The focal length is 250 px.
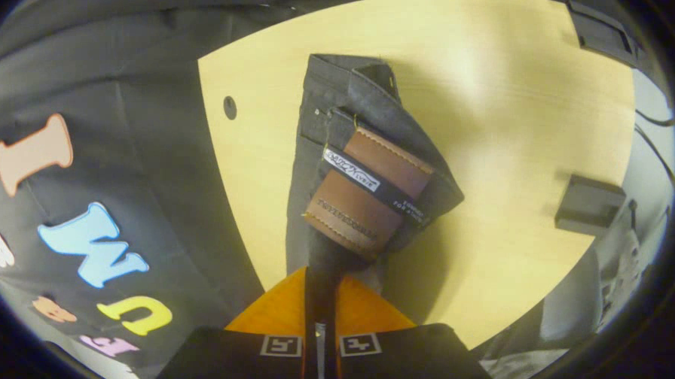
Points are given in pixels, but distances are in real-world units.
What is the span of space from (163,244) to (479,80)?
0.916 metres

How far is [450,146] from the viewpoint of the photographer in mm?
236

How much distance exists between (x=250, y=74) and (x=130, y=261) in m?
0.769

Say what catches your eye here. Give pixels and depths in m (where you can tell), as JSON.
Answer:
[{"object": "table", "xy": [512, 117], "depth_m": 0.177}, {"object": "waistband", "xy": [324, 110]}, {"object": "waist", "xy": [361, 189]}]

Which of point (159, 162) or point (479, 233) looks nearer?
point (479, 233)

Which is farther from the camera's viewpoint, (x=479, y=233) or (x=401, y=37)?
(x=479, y=233)

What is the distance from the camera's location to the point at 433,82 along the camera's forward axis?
0.683 feet

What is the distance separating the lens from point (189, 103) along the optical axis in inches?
21.83

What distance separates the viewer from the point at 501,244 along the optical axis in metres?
0.246

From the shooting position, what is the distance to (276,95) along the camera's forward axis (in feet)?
1.141

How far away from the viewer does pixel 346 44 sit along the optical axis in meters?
0.235

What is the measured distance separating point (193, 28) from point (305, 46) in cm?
47.2

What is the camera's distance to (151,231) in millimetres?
588

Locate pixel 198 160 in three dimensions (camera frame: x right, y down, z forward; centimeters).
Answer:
(-42.7, -9.4, 64.8)

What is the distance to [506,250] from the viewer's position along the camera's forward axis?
0.243 metres

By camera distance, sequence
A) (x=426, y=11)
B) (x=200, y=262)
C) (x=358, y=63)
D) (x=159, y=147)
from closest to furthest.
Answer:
(x=426, y=11) → (x=358, y=63) → (x=159, y=147) → (x=200, y=262)

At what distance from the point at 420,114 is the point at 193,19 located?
656 millimetres

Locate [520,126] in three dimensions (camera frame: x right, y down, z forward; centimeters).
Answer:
(17.9, -6.2, 17.6)
